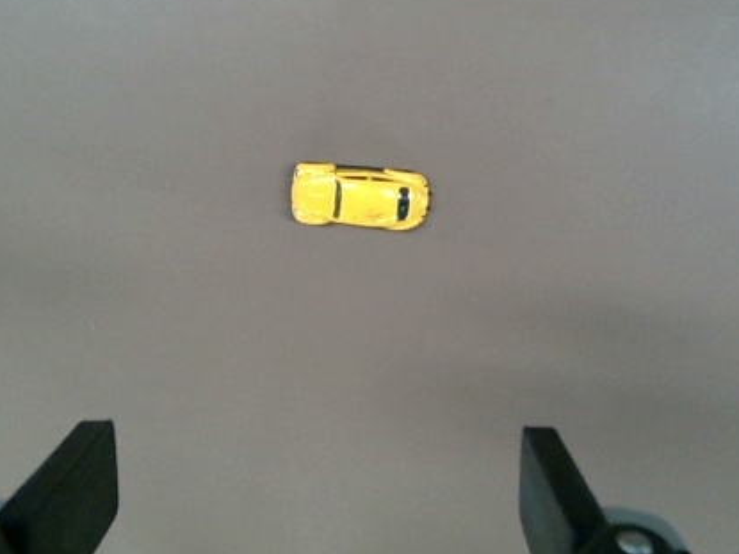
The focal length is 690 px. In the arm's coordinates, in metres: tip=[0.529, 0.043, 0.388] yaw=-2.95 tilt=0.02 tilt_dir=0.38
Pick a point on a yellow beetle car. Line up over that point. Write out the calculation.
Yellow beetle car: pixel (371, 196)
Where the gripper would land: (361, 211)
Offset right in the image ≈ 0.008 m
Offset up in the image ≈ 0.012 m
Image right, in the arm's axes = (cos(yaw), sin(yaw)) = (cos(-2.95), sin(-2.95)) = (-0.982, -0.190)
Image up, in the arm's axes = (-sin(yaw), cos(yaw)) = (0.190, -0.982)
Move = offset right × image right + offset up × image up = 0.008 × (-0.982, -0.190) + 0.012 × (0.190, -0.982) = (-0.006, -0.013) m
Goal = tip + move = (0.529, 0.043) + (-0.006, -0.013) = (0.523, 0.030) m
Distance to move = √((-0.006)² + (-0.013)²) = 0.014 m
Lined up before moving (within 0.02 m)? 0.014 < 0.02, so yes
